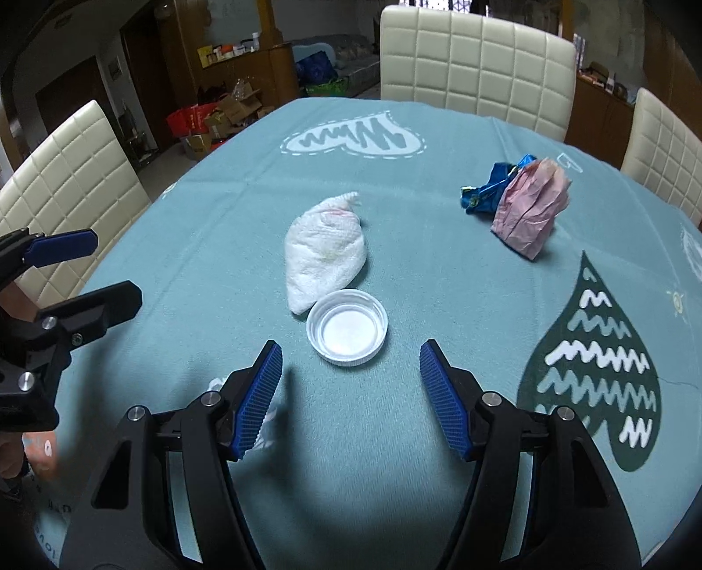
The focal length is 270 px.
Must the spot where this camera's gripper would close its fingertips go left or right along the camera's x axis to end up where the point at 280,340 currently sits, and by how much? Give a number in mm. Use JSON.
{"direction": "left", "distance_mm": 39}

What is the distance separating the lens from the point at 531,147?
0.271 meters

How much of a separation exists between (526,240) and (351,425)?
6.08 inches

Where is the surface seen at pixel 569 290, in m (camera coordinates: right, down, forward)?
(0.152, 0.006, 0.142)

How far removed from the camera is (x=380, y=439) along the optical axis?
0.353ft

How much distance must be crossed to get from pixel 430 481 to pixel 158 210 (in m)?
0.342

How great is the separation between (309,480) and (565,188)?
0.681 ft

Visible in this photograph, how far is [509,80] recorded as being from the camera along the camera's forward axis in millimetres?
333

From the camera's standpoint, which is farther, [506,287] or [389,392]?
[506,287]

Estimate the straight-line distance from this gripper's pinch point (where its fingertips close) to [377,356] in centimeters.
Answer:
1.3

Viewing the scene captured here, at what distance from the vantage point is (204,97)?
1.657 m

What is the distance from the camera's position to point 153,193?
186.7 cm

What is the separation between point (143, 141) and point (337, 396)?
162.80 inches

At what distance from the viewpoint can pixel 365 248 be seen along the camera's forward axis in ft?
0.515

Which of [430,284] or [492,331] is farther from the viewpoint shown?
[430,284]

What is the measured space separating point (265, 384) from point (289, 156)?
0.825 ft

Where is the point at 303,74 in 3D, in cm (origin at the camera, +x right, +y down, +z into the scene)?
(-43.8, -194.9, 196.2)

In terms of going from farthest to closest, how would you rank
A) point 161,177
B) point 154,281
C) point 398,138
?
point 161,177 → point 398,138 → point 154,281

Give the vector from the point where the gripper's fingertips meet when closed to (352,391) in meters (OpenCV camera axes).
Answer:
(0.000, 0.016, -0.006)

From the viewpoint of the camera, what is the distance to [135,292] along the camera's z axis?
0.298ft

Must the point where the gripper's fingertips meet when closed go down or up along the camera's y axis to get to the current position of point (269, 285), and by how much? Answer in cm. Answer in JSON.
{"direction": "up", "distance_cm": 3.4}

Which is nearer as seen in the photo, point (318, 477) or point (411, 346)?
point (318, 477)

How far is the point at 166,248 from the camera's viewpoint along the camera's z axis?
0.658ft

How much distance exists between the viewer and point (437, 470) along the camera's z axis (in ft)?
0.313

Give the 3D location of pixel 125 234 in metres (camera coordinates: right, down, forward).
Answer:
(-0.260, -0.054, 0.229)

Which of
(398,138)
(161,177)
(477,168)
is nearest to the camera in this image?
(477,168)

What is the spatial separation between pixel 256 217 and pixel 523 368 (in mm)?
217
